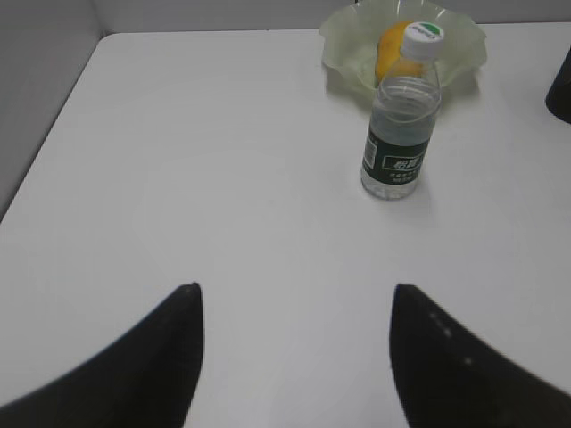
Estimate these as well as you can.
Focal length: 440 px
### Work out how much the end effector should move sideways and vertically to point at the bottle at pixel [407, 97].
Right by 9.6 cm, then up by 2.3 cm

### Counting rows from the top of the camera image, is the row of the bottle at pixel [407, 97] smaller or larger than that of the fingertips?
Smaller

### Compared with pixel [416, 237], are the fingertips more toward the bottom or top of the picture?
Bottom

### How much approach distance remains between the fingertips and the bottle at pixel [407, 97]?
27.0 cm

